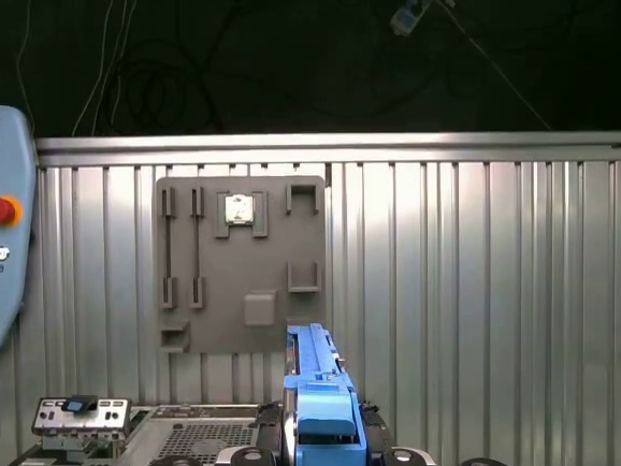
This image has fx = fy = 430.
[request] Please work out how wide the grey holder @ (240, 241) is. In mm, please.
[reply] 201 mm or so.
